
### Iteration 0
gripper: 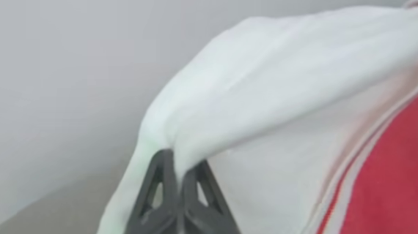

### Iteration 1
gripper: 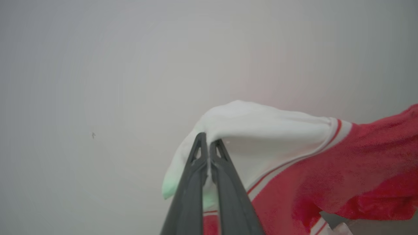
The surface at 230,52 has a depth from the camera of 243 millimetres.
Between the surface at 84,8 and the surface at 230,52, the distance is 236 millimetres.
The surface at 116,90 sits 233 millimetres from the camera.
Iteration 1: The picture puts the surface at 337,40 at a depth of 262 millimetres.
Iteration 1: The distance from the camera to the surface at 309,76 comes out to 271 millimetres.
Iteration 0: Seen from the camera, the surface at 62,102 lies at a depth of 510 millimetres.
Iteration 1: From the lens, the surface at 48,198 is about 259 millimetres away.
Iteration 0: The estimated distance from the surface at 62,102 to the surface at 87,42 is 112 millimetres.
